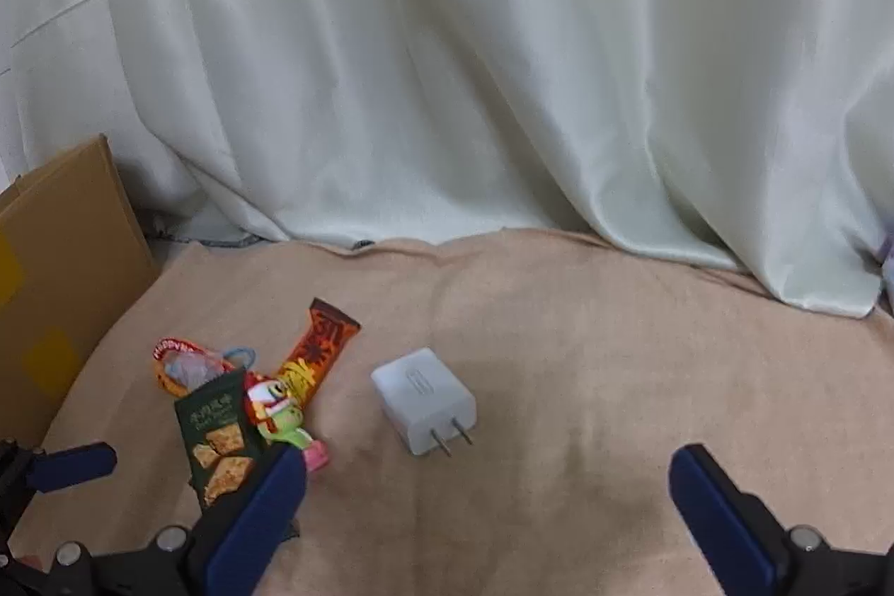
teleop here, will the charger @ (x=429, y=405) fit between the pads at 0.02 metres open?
Nope.
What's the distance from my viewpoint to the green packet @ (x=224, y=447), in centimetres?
Around 17.8 centimetres.
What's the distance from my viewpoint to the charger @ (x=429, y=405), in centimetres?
Estimated at 20.6 centimetres.
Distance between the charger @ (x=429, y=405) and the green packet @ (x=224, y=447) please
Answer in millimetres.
Close to 106 millimetres.
